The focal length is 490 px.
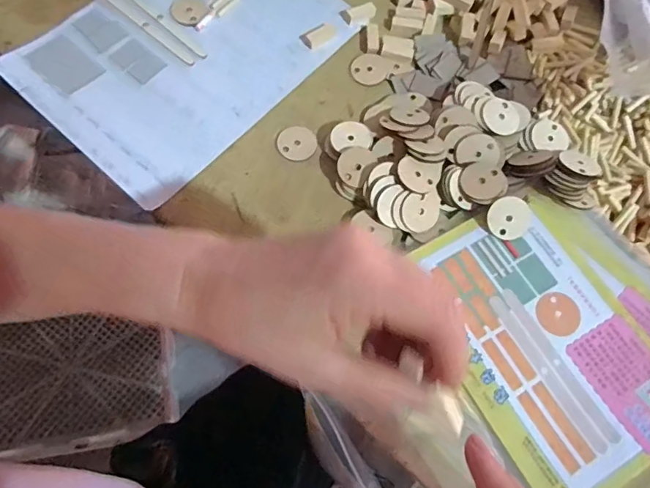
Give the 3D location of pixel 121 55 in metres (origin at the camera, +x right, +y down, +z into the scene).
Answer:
(-0.185, -0.172, 0.448)

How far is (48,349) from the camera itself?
105.1cm

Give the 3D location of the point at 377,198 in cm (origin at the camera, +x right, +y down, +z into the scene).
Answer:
(4.1, -3.6, 38.6)

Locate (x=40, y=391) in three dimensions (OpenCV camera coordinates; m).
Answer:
(-0.598, 0.310, 1.031)

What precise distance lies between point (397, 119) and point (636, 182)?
213mm

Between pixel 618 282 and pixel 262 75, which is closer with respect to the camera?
pixel 618 282

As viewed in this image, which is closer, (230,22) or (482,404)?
(482,404)

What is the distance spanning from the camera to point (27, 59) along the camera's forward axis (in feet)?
1.426

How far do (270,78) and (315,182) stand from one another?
0.363 ft

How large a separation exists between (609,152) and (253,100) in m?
0.316

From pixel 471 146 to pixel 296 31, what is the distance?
0.662ft

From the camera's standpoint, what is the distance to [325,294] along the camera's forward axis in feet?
0.651

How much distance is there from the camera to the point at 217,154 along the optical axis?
0.419m

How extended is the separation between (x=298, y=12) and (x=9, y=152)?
2.421 feet

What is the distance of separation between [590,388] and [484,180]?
6.76 inches

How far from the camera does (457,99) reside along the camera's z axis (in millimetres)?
420

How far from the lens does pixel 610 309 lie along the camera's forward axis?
0.374 meters

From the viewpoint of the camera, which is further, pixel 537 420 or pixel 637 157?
pixel 637 157

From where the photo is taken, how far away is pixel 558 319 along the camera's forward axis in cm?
36.9

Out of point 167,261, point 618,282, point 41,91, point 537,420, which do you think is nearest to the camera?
point 167,261

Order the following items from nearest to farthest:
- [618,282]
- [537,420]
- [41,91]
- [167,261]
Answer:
1. [167,261]
2. [537,420]
3. [618,282]
4. [41,91]

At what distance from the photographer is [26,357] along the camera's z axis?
104.3 cm

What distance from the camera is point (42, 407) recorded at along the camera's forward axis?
102.4cm
